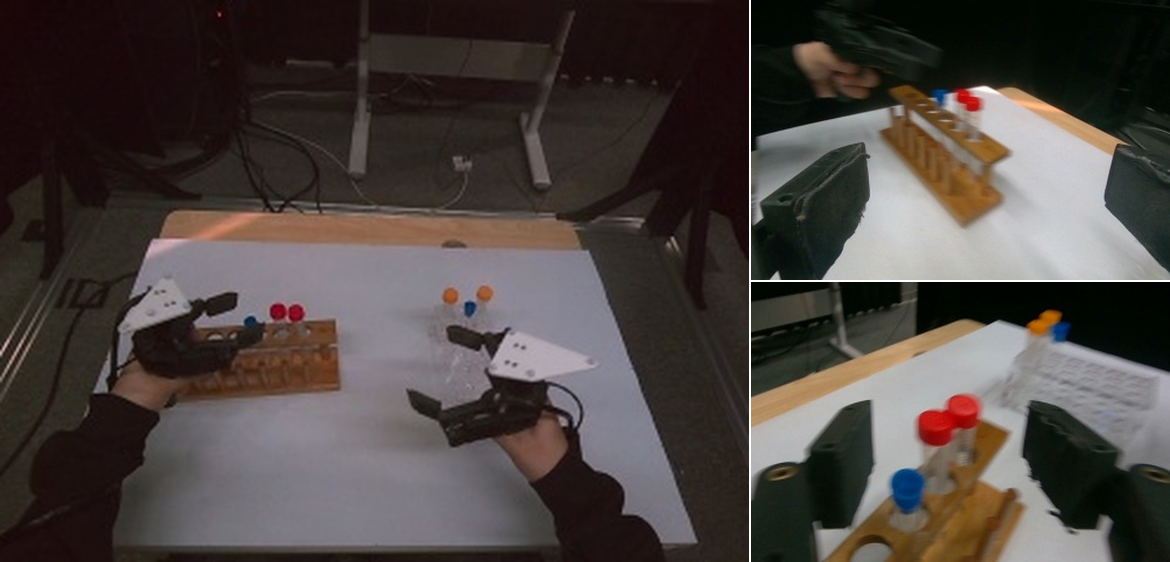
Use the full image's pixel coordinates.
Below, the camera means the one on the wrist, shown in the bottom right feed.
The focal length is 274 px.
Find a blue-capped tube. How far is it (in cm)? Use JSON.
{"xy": [908, 489], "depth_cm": 12.4}
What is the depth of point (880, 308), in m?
2.542
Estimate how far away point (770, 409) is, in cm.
38.7
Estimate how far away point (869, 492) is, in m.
0.264
